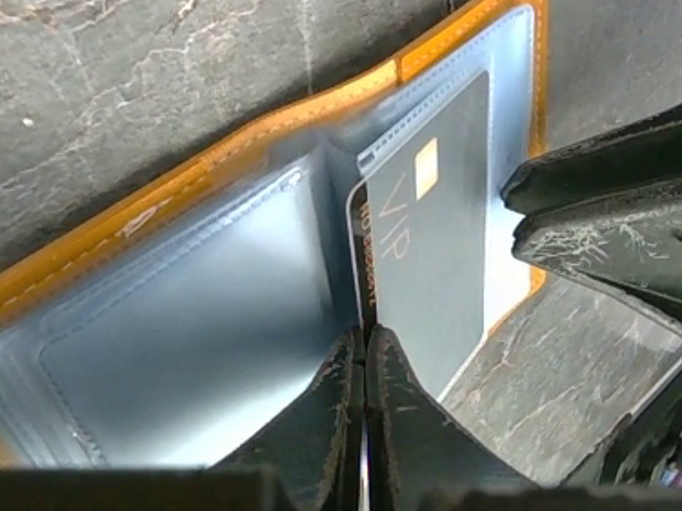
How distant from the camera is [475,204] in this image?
0.173 metres

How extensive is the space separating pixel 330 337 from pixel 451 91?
58 mm

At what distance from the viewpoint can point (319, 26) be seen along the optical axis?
13.0 centimetres

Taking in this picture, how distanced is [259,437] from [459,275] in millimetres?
97

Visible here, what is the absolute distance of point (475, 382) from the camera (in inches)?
9.13

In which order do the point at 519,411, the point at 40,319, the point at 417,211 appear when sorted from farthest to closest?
the point at 519,411
the point at 417,211
the point at 40,319

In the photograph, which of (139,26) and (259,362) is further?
(259,362)

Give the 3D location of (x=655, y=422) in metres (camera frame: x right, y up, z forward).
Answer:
(0.181, -0.096, 0.400)

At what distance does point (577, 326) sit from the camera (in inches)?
10.96

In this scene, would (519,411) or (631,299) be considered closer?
(631,299)

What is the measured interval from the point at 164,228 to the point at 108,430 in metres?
0.035

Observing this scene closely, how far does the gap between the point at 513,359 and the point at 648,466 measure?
0.696ft

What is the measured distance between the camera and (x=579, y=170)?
0.563 feet

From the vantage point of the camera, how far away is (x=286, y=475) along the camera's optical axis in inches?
3.05

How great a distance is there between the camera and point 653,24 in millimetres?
228

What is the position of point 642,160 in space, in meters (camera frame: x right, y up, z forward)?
(0.073, 0.023, 0.169)

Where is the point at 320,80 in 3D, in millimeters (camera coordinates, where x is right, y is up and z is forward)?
(-4, 33, 135)

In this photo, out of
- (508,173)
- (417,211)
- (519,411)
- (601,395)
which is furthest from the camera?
(601,395)

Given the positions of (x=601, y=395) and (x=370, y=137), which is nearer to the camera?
(x=370, y=137)

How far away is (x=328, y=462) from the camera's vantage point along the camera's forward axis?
81 millimetres

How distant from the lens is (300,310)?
0.141 m

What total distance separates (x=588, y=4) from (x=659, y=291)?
0.082 m

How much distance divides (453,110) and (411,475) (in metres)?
0.095
